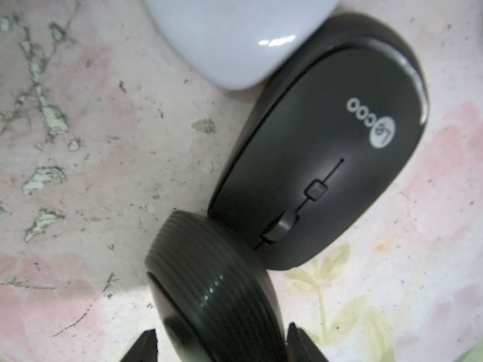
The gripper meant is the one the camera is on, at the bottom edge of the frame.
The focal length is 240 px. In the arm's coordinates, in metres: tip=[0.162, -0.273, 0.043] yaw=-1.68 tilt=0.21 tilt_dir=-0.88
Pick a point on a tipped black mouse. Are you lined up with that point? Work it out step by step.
Tipped black mouse: at (219, 319)
Where the gripper would land: (213, 289)
Gap right in the picture ≈ -0.003 m
Gap up in the picture ≈ 0.026 m (measured in the arm's xy plane; from this camera angle, the point appears below the landing spot)
Picture right, in the arm's axes = (cos(yaw), sin(yaw)) = (cos(-1.68), sin(-1.68)) = (-0.109, -0.994)
Picture up, in the arm's axes = (-sin(yaw), cos(yaw)) = (0.994, -0.109)
Move = gap right · picture right + gap up · picture up = -0.003 · (-0.109, -0.994) + 0.026 · (0.994, -0.109) = (0.026, 0.000) m
New position = tip + move = (0.162, -0.273) + (0.026, 0.000) = (0.188, -0.273) m
Distance to move = √(0.026² + 0.000²) = 0.026 m
Lined up (within 0.02 m)? 0.026 ≥ 0.02, so no
